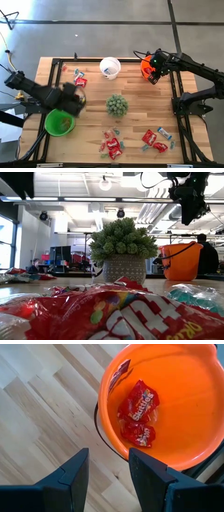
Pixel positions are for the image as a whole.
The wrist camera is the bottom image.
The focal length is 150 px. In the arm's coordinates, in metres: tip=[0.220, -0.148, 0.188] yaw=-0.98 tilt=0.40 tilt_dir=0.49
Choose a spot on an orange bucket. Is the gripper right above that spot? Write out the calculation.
Orange bucket: at (205, 444)
Where the gripper would land: (97, 441)
Offset right in the image ≈ 0.134 m
Offset up in the image ≈ 0.002 m
Image right, in the arm's axes = (cos(yaw), sin(yaw)) = (cos(-0.98), sin(-0.98)) = (0.557, -0.830)
Image up, in the arm's axes = (-sin(yaw), cos(yaw)) = (0.830, 0.557)
Move = offset right * image right + offset up * image up = 0.134 * (0.557, -0.830) + 0.002 * (0.830, 0.557) = (0.076, -0.110) m
Target = tip + move = (0.220, -0.148) + (0.076, -0.110) = (0.296, -0.258) m
Length of the move = sqrt(0.076^2 + (-0.110)^2) = 0.134 m
Lined up (within 0.02 m)? 0.134 >= 0.02, so no
